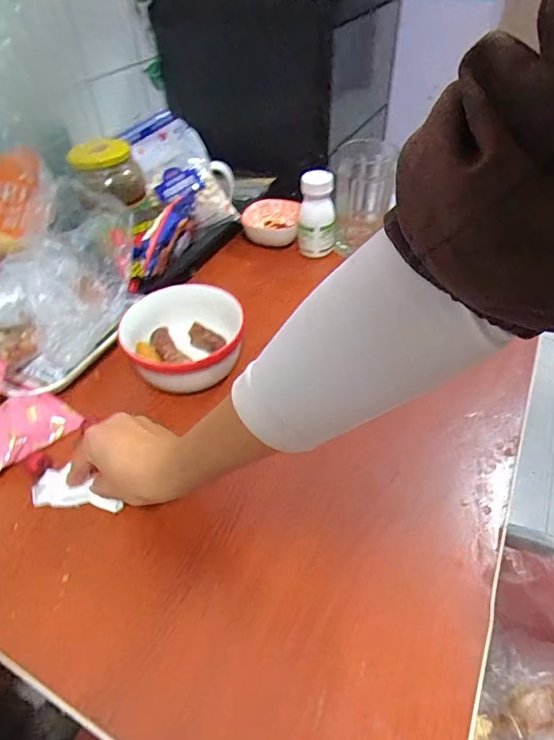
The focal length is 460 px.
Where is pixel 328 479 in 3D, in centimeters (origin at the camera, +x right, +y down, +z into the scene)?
(4.6, 9.7, 40.5)

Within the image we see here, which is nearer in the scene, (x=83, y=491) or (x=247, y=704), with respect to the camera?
(x=247, y=704)

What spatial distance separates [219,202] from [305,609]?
51.6cm

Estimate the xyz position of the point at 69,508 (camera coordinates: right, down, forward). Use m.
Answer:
(-0.176, 0.117, 0.388)

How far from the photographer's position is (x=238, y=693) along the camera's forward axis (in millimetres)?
297

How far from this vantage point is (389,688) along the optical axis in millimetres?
296

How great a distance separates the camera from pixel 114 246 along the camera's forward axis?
1.644ft

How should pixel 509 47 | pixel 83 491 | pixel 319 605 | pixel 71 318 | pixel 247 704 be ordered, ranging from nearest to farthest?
pixel 509 47
pixel 247 704
pixel 319 605
pixel 83 491
pixel 71 318

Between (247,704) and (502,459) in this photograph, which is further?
(502,459)

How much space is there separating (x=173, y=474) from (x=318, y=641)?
15.5cm

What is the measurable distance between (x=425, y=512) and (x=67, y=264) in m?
0.416

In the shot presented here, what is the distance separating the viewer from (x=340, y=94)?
84.0 cm

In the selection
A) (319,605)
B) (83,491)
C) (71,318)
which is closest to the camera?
(319,605)

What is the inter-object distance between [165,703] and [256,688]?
5.8cm

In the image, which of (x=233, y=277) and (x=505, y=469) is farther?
(x=233, y=277)

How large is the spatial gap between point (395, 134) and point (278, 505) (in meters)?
0.896

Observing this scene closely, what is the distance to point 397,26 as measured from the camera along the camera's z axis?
83.7 cm

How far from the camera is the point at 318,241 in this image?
61.9 cm

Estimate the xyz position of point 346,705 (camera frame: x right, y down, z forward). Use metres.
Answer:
(0.044, 0.212, 0.290)

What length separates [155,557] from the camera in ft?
1.169

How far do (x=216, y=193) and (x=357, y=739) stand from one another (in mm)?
599

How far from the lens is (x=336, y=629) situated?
32.7cm

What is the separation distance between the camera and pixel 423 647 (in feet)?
1.026
